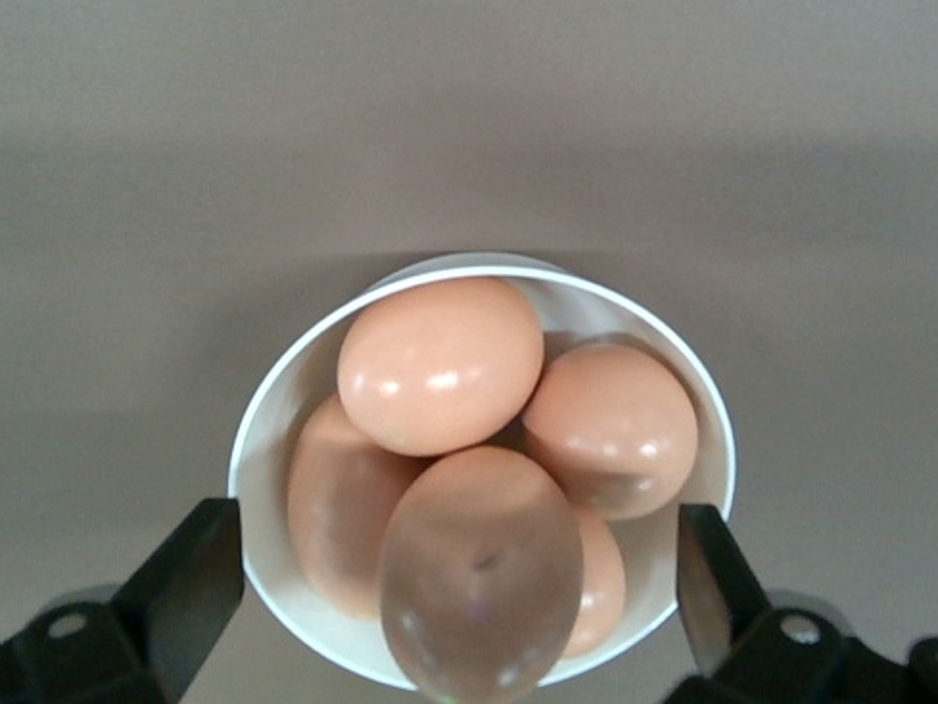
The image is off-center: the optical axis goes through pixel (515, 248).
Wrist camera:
**Find x, y, z, in millimetres, such that the orange-brown egg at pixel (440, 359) is at the fingertip point plus (x, y, z) along the camera axes x right, y down, z forward.**
-5, -36, -4

